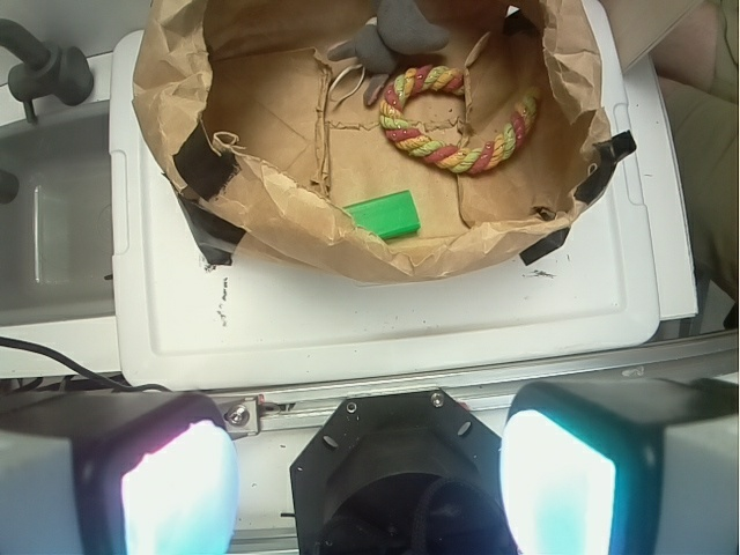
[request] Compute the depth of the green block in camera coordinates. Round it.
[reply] The green block sits 27 cm from the camera.
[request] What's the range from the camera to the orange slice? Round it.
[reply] I don't see any orange slice in this image.
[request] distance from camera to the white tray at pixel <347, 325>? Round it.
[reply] The camera depth at the white tray at pixel <347, 325> is 28 cm.
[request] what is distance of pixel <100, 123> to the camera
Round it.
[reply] Pixel <100, 123> appears at a camera distance of 32 cm.
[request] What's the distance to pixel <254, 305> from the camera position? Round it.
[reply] The z-distance from the camera to pixel <254, 305> is 29 cm.
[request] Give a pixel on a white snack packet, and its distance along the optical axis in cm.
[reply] This image doesn't seem to have a white snack packet in it.
